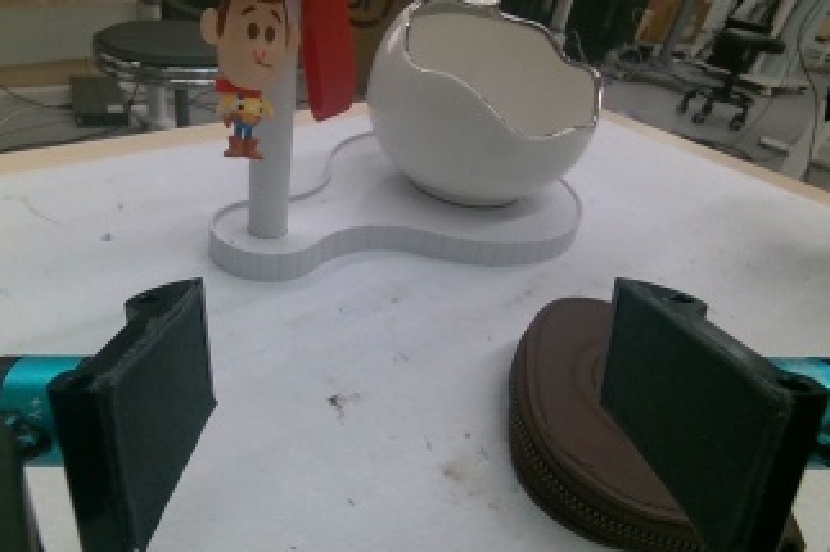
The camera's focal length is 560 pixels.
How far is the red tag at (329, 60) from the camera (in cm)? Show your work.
Physical span ≈ 2.1 cm
Edges: (304, 60), (353, 60)
Span in the image = 353 - 304 = 49 px
Distance = focal length × physical span / span in the image = 560 × 2.1 / 49 = 24.0 cm
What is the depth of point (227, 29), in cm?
19.0
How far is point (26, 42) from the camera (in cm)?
149.2
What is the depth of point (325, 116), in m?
0.255
